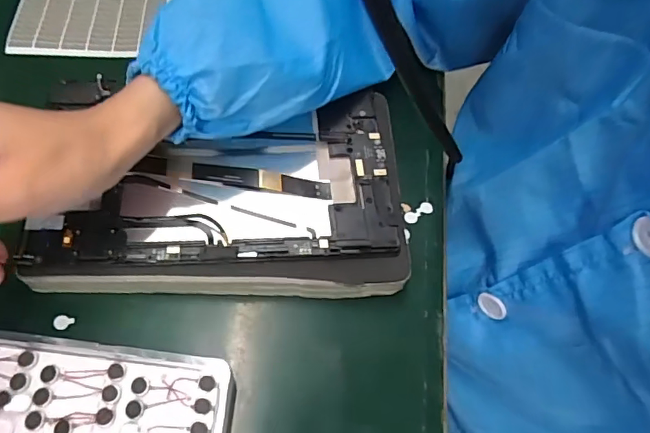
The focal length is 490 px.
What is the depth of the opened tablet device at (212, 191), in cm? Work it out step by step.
Endpoints: (15, 245), (398, 191)
True size ≈ 27.1 cm
Size in the image = √((398 - 15)² + (245 - 191)²) = 387 px
Distance from the camera = focal length · true size / size in the image = 490 · 27.1 / 387 = 34.3 cm
